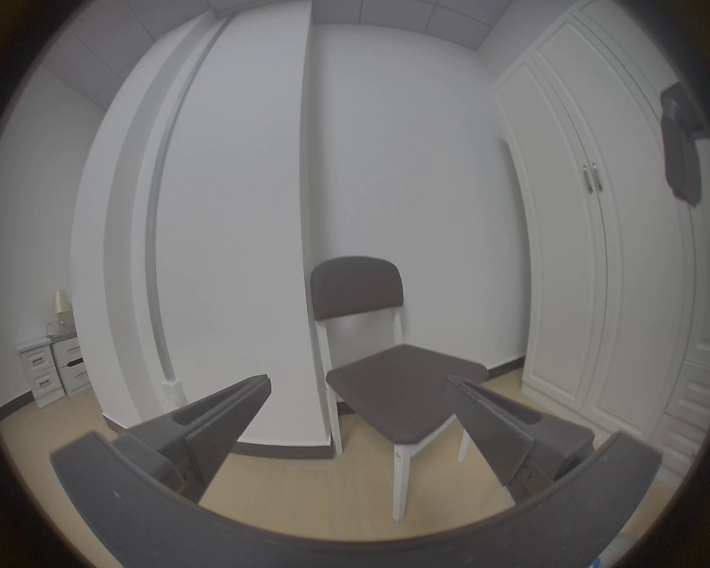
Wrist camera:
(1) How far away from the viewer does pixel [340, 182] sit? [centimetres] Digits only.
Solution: 84.4
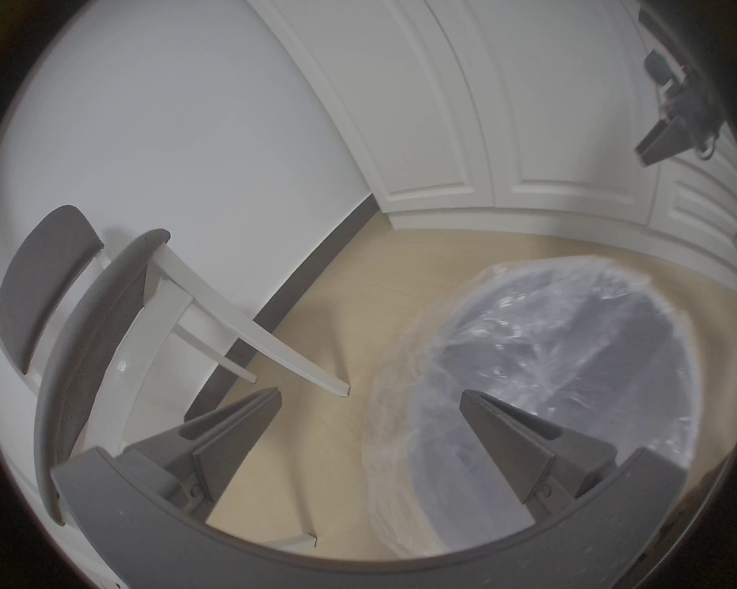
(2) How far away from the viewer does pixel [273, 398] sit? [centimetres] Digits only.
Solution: 8.3
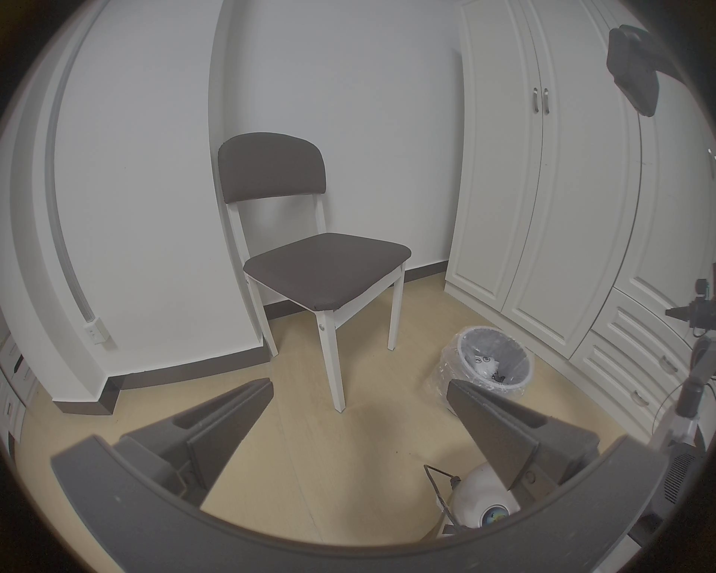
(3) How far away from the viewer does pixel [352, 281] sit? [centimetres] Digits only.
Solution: 38.5
